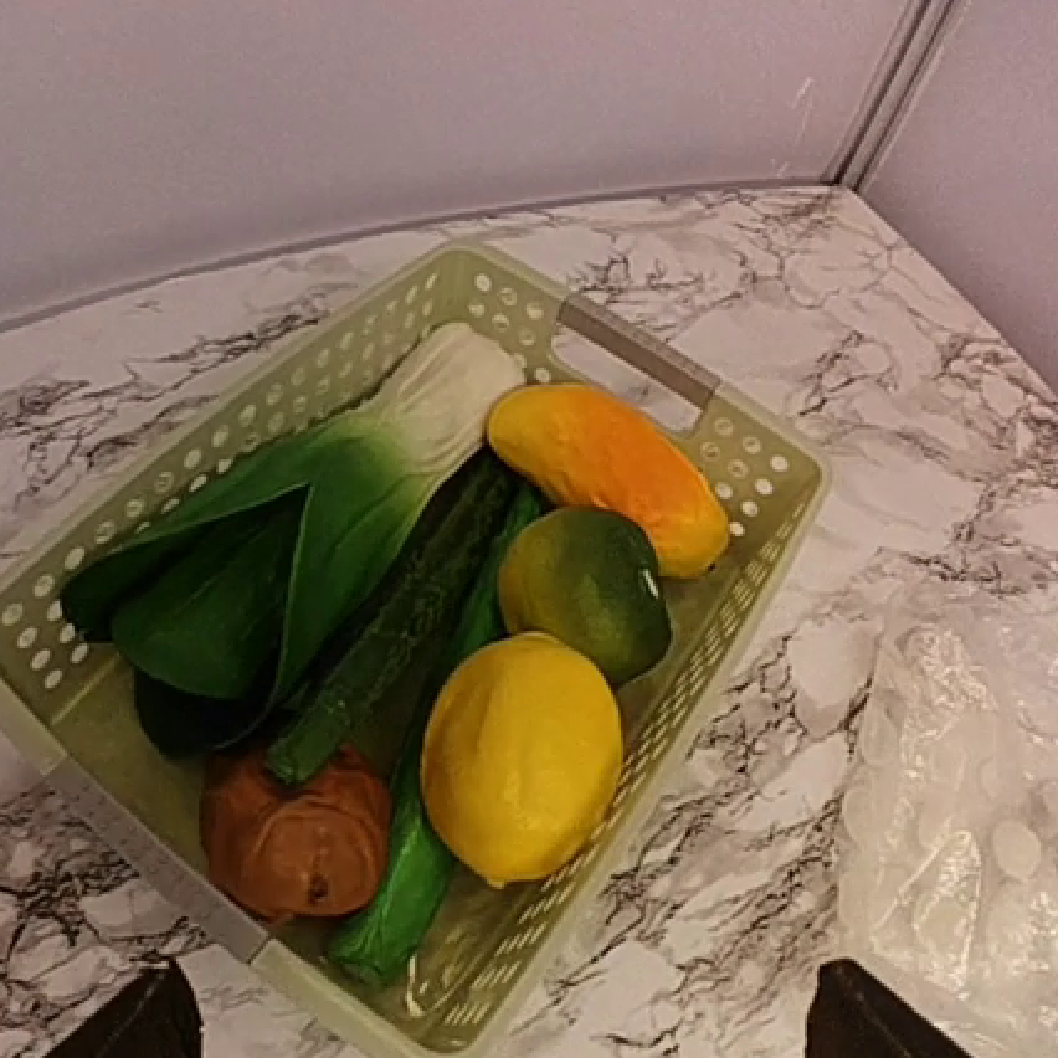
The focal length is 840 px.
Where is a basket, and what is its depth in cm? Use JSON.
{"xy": [55, 691], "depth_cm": 29.5}
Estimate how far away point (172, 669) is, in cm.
25.1
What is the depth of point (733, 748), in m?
0.35
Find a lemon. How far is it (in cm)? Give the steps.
Position in the image: (522, 726)
Opposite edges: (454, 856), (585, 659)
Size in pixels = sqrt((585 - 454)^2 + (856 - 659)^2) = 237 px
Physical size ≈ 7.8 cm
Depth = focal length * physical size / size in pixels = 840 * 7.8 / 237 = 27.6 cm
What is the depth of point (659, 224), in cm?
57.1
